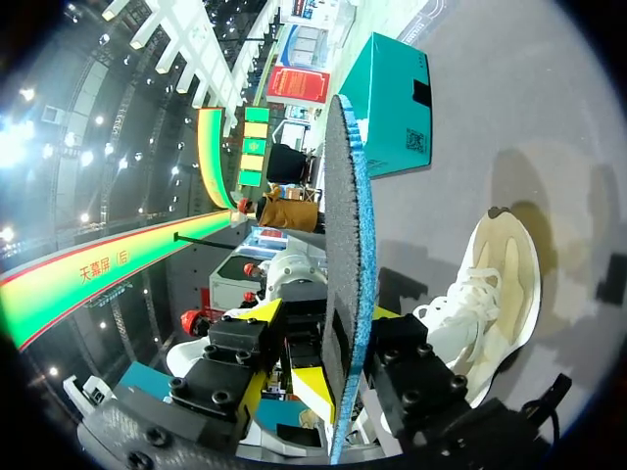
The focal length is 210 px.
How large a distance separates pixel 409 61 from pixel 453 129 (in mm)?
195

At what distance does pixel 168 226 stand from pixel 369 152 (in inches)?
273.12

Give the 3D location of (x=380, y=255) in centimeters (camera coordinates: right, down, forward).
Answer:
(16.2, 7.8, 51.7)

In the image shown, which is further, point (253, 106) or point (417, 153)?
point (253, 106)

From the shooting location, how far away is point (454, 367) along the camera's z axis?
4.72 inches

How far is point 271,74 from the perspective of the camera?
6.015m

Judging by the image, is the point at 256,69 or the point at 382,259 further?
the point at 256,69

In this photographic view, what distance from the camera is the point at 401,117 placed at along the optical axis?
323 mm

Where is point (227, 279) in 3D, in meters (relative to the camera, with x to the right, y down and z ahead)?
(-2.363, 1.435, 4.970)

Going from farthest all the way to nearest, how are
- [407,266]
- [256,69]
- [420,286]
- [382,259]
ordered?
[256,69] > [382,259] > [407,266] > [420,286]

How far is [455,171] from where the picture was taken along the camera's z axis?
277mm

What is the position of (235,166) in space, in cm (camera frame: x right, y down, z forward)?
(-306.7, -216.7, 713.5)

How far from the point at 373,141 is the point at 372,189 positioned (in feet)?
0.998

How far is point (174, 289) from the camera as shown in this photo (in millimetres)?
6081

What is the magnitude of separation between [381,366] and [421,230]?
0.346 m

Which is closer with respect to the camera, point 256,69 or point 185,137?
point 185,137

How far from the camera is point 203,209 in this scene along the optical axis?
7304 mm

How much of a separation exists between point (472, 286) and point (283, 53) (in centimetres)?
845.3

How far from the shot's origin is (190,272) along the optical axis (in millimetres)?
6489

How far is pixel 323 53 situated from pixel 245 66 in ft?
10.786

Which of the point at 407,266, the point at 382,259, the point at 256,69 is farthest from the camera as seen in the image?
the point at 256,69

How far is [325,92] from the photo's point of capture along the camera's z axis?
6091 mm

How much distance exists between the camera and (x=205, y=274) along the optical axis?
21.756ft
